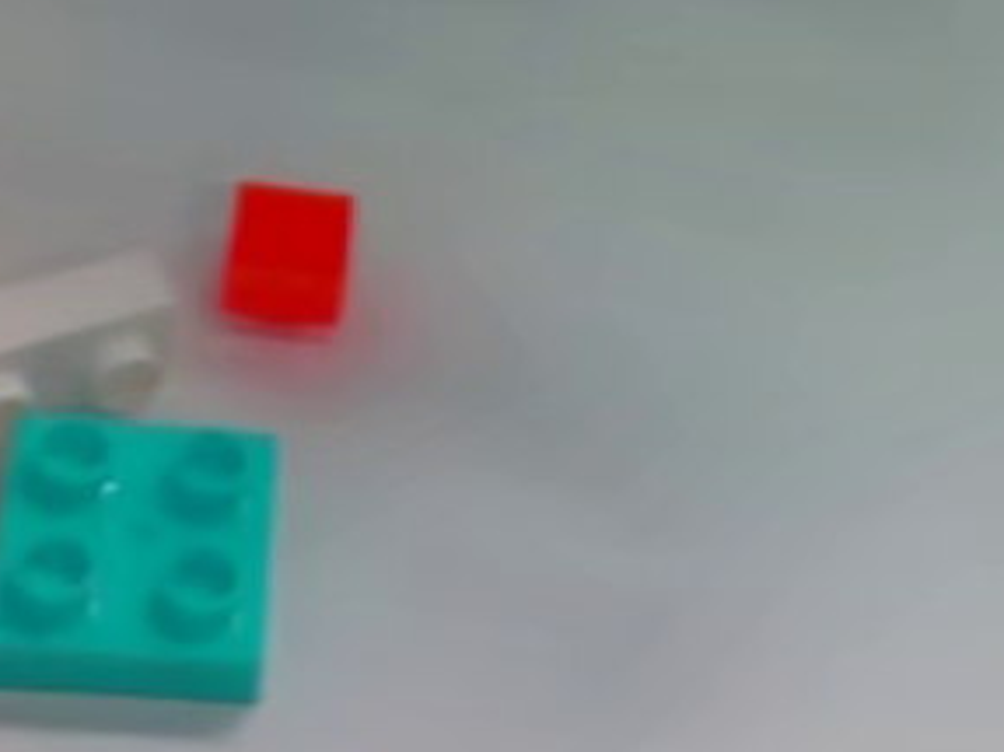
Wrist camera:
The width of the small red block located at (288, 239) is 1.5 cm.
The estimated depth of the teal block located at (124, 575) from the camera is 23.9 cm.
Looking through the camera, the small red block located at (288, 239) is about 27.7 cm away.
